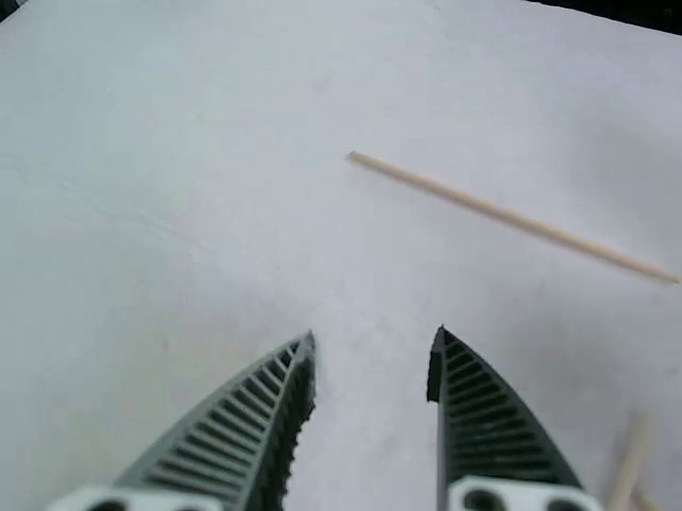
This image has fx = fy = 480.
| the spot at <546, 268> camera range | 24 centimeters |
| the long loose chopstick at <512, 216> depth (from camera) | 26 centimeters |
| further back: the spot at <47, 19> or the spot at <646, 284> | the spot at <47, 19> |
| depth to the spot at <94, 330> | 24 centimeters |
